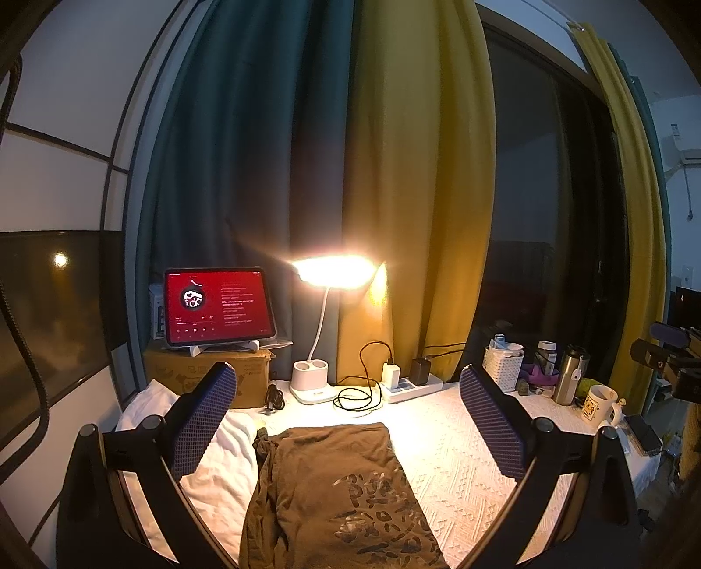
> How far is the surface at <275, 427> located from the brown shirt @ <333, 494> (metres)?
0.202 meters.
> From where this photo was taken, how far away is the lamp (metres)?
0.609 meters.
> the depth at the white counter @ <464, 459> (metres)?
0.402 meters.
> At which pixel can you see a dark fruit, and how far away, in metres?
No dark fruit in view.
